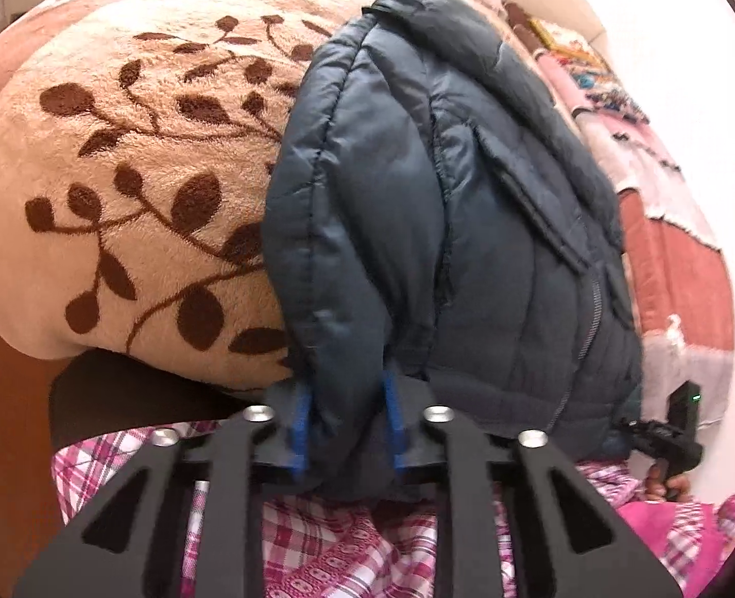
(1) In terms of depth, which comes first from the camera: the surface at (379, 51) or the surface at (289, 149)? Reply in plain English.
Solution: It looks like the surface at (289, 149) is nearer.
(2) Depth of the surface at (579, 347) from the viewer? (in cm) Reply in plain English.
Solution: Its depth is about 18.3 cm.
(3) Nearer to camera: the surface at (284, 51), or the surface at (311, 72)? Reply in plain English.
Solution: The closer one is the surface at (311, 72).
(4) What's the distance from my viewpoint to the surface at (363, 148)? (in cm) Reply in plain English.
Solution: It's about 10.5 cm away.
